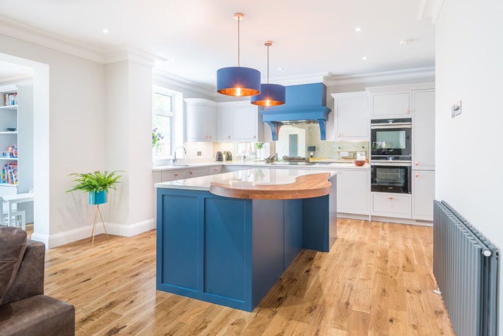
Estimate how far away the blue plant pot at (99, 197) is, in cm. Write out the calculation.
Opposite edges: (88, 197), (107, 197)
Physical size ≈ 22.8 cm
Size in the image = 107 − 88 = 19 px
Focal length ≈ 300 px
Distance = focal length × physical size / size in the image = 300 × 22.8 / 19 = 360.0 cm
